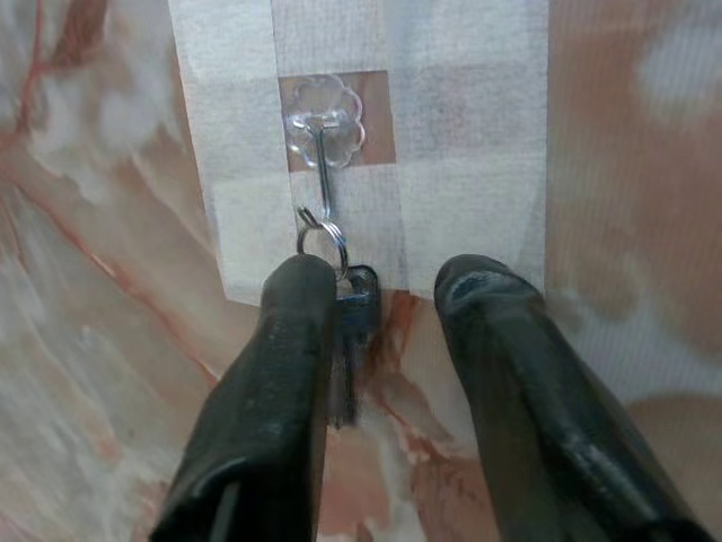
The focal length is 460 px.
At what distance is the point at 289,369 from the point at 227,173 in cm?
9.3

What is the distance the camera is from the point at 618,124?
9.3cm

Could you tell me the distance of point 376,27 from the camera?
10.6 centimetres

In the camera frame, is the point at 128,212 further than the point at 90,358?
No

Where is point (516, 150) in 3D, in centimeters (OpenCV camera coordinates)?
(3.4, -2.7, 10.3)

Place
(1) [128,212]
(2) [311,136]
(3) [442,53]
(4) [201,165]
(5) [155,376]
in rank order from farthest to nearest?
(5) [155,376] > (1) [128,212] > (4) [201,165] > (2) [311,136] > (3) [442,53]

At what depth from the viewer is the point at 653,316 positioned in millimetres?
104

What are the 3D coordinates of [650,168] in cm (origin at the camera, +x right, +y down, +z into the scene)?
(5.9, -2.1, 9.4)

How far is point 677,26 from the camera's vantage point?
0.275ft

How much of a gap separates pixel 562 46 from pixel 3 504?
1.684ft

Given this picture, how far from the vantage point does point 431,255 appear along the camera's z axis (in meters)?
0.121

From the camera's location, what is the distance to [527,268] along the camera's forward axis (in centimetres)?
11.2

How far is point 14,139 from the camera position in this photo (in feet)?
0.610

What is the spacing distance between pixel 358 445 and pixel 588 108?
0.129 meters

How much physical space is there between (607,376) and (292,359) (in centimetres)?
8.6

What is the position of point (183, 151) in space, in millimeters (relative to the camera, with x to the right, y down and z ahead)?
(-59, -38, 146)

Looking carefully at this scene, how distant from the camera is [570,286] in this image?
109 mm

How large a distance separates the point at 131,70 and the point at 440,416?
146 millimetres

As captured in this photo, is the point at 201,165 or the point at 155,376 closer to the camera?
the point at 201,165

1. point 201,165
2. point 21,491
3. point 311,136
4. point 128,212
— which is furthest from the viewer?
point 21,491

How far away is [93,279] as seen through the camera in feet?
0.649

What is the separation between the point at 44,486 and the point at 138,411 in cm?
17.6

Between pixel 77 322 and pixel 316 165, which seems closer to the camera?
pixel 316 165
